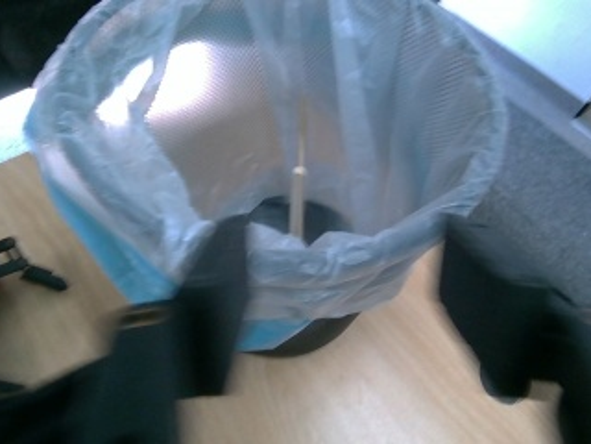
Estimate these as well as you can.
<question>Could you check if the translucent whitish plastic bag at column 362, row 102 is closer to the camera than 0.7 meters? (yes/no)</question>
<answer>yes</answer>
<question>whats closer to the camera point column 436, row 361 or point column 135, row 176</question>
<answer>point column 135, row 176</answer>
<question>Work out how far point column 8, row 302 is from the camera's viewpoint. (Unit: metres)</question>
<answer>about 0.421 meters</answer>
<question>Work out which of point column 17, row 91 and point column 252, row 378 is closer to the camera.</question>
<answer>point column 252, row 378</answer>
<question>Which sits in front relative to the camera, point column 89, row 332 or point column 547, row 61?</question>
<answer>point column 89, row 332</answer>
